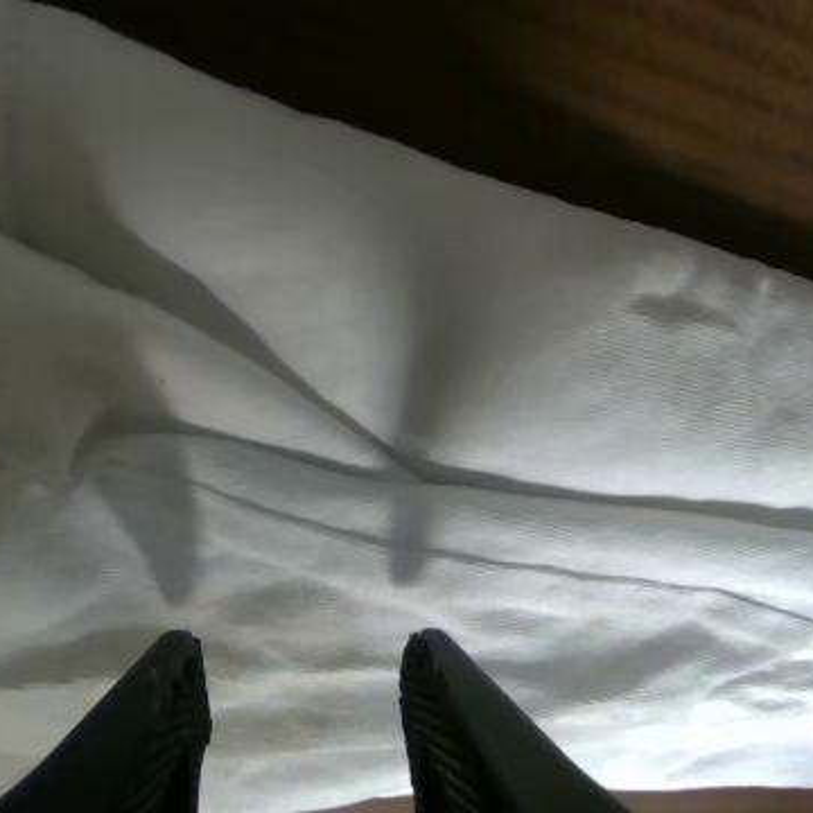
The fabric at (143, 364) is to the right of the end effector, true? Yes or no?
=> no
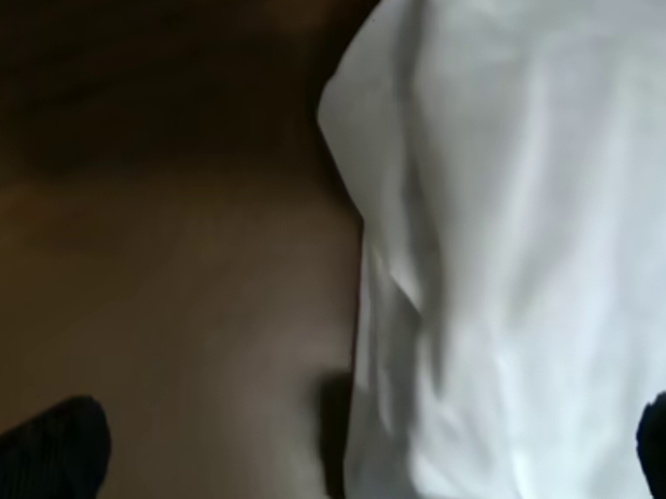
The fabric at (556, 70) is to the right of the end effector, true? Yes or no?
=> yes
